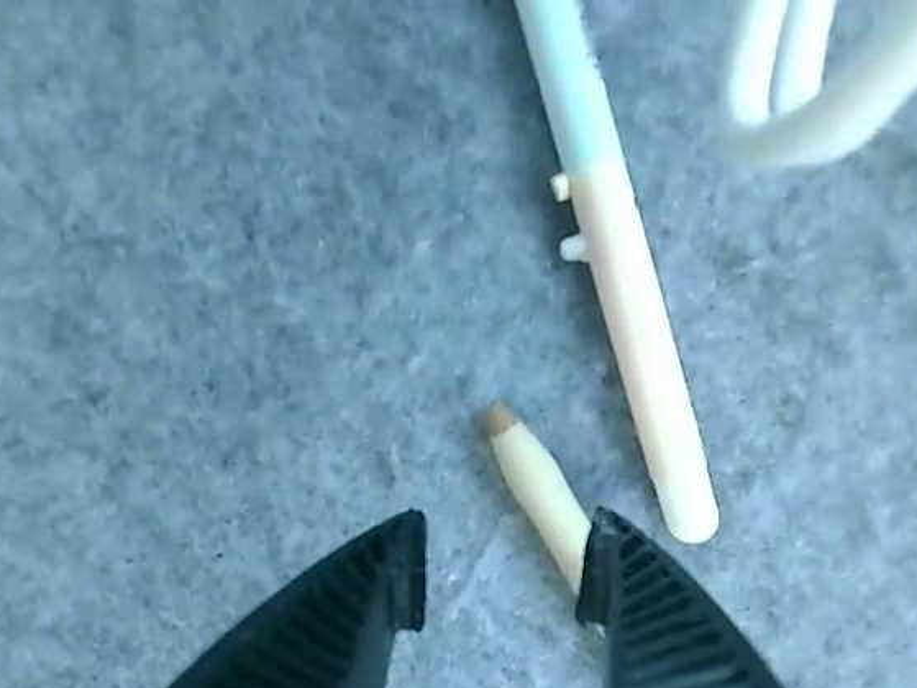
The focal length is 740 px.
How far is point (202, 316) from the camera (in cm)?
15.1
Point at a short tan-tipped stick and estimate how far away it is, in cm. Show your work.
Location: (535, 485)
Edge pixels: (521, 507), (565, 480)
Size in pixels = √((565 − 521)² + (507 − 480)²) = 52 px
Real size ≈ 1.1 cm
Distance = focal length × real size / size in pixels = 740 × 1.1 / 52 = 15.7 cm
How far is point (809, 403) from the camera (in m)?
0.162
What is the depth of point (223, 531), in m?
0.158
